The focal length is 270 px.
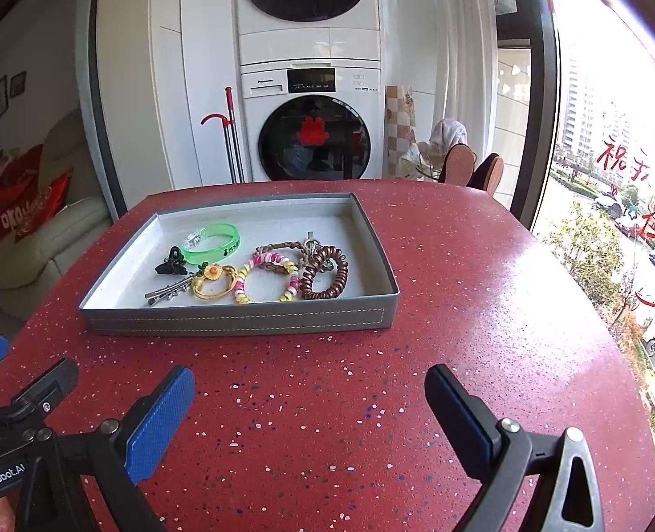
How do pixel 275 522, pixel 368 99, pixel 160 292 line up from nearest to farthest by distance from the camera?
pixel 275 522 → pixel 160 292 → pixel 368 99

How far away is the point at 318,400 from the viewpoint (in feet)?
0.53

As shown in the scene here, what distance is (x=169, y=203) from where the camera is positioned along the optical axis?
46.8 centimetres

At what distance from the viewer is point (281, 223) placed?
354 mm

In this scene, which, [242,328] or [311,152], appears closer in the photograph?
[242,328]

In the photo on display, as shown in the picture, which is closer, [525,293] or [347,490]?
[347,490]

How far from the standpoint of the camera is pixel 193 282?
0.24 metres

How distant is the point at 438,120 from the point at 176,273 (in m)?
1.22

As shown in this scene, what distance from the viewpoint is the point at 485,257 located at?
30.3 centimetres

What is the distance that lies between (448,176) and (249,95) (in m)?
0.85

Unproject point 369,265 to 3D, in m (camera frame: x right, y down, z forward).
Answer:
(0.042, -0.001, 0.270)

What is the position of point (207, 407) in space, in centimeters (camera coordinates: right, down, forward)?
(-8.0, 9.4, 15.4)

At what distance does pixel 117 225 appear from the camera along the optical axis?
0.41m

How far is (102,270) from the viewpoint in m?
0.29

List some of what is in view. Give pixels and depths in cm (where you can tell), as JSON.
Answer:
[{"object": "grey tray", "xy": [236, 319], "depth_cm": 19.3}, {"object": "pink-and-yellow bead bracelet", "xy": [267, 275]}, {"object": "red speckled table", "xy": [471, 297], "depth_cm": 24.5}, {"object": "washing machine", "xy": [311, 127], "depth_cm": 107.0}]

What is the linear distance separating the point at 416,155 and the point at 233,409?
1.01 meters

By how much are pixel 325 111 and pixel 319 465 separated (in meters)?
1.19

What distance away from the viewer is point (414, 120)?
115.5 cm
